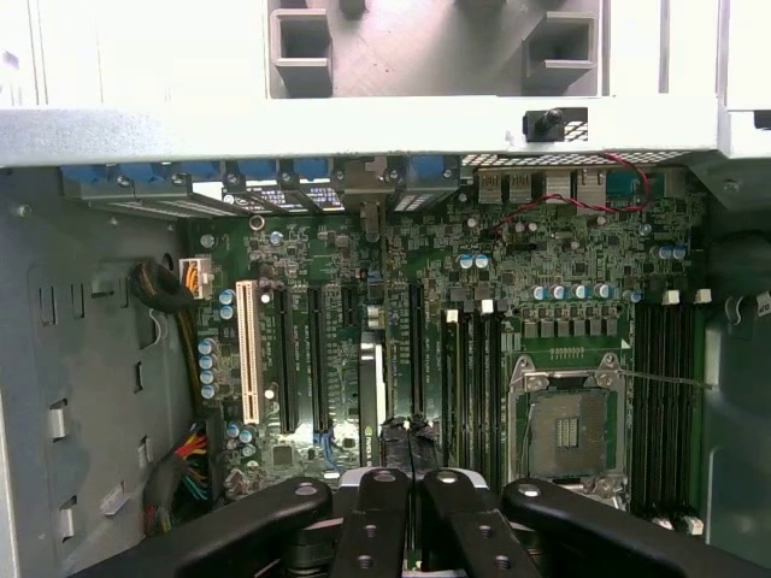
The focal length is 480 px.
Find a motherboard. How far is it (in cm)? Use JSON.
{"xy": [472, 316], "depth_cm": 29.1}
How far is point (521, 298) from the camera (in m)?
0.296
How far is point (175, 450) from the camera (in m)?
0.249
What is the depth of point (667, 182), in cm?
26.9
